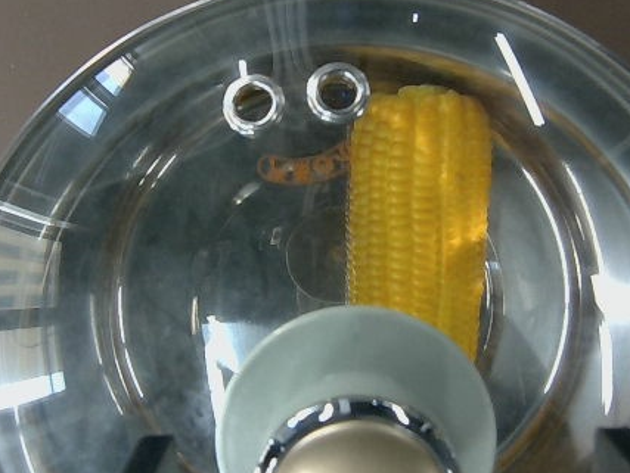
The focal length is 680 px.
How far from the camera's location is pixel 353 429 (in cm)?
14.7

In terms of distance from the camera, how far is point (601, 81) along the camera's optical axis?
188mm

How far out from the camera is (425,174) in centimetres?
22.4

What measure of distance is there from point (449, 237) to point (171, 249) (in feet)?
0.344

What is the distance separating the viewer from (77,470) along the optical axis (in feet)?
0.776

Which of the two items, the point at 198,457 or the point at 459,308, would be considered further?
the point at 198,457

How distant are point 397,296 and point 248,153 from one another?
74 millimetres

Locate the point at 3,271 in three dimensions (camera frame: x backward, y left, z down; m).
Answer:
(-0.208, 0.093, 0.010)

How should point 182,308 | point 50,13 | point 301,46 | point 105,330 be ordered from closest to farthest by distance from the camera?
point 301,46
point 105,330
point 182,308
point 50,13

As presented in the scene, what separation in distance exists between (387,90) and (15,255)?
12.7cm

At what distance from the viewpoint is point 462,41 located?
196 millimetres

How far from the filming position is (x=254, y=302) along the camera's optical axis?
0.285m

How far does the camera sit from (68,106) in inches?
7.50

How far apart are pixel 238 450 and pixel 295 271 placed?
0.130 meters

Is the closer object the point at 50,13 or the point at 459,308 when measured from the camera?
the point at 459,308

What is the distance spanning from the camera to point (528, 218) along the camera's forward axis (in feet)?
0.791

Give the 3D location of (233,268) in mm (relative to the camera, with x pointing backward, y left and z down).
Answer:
(-280, 33, 13)

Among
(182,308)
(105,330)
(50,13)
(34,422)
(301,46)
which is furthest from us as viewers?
(50,13)

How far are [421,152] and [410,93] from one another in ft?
0.064

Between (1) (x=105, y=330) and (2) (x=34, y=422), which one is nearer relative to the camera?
(2) (x=34, y=422)

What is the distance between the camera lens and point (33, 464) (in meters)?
0.225

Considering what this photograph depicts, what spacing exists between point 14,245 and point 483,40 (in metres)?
0.152

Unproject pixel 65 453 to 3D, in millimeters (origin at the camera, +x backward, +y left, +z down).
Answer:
(-235, 83, 72)
